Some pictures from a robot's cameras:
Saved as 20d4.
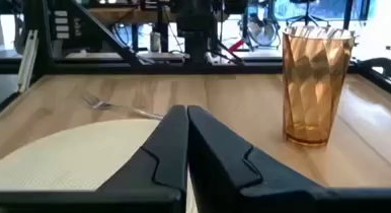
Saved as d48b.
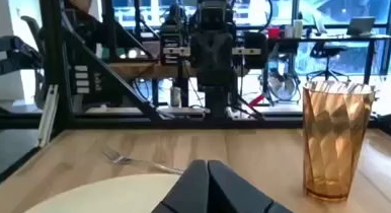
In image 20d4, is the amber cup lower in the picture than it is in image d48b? No.
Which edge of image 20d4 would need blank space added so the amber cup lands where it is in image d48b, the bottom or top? Top.
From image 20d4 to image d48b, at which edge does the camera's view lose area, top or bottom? Bottom.
